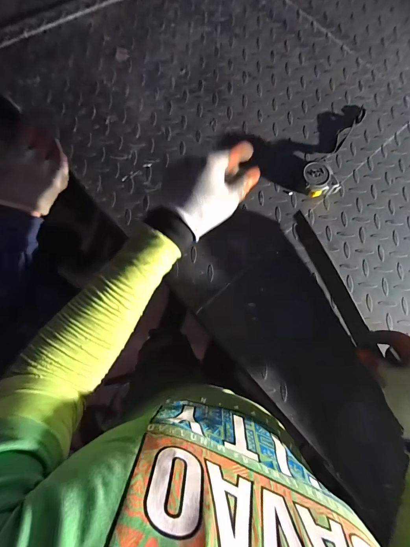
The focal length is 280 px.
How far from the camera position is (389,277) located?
1.573 ft

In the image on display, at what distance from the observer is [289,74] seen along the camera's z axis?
57.0cm

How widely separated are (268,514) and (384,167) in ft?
1.877

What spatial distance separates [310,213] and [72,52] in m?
0.582

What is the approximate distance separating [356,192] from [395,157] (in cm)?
10.9

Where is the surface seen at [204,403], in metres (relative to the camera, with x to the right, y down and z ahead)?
(-0.001, 0.169, 0.361)

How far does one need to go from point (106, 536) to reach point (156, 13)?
2.733 ft

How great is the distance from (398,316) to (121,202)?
0.516m

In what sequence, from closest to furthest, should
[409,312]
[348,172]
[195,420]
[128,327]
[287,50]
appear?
[195,420] → [128,327] → [409,312] → [348,172] → [287,50]

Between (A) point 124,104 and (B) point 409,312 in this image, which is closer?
(B) point 409,312

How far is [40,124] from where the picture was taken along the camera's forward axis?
527 millimetres

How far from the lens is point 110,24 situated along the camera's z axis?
0.589m

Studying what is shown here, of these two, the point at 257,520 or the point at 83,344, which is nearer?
the point at 257,520

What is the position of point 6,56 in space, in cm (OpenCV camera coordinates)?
(-40.2, -44.0, 56.3)

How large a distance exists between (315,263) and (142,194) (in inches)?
12.96

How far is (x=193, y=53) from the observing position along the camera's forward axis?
22.89 inches

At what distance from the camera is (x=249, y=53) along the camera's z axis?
0.584 metres

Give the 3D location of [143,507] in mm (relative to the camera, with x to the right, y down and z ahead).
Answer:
(-38, 143, 170)

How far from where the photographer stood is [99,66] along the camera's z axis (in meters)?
0.569

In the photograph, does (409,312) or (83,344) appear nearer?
(83,344)

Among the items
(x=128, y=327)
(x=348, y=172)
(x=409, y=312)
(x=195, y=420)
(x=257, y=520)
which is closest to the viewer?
(x=257, y=520)

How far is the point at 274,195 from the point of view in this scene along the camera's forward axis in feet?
1.694

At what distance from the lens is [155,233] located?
0.333 metres
